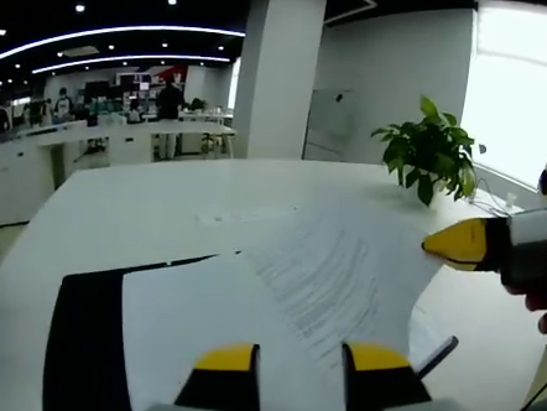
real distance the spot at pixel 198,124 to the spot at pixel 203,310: 289.2 cm
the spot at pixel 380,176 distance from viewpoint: 118.3 cm
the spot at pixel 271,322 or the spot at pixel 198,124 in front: the spot at pixel 271,322
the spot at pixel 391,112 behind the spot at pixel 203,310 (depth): 233.6 cm
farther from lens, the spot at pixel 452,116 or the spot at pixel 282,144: the spot at pixel 282,144
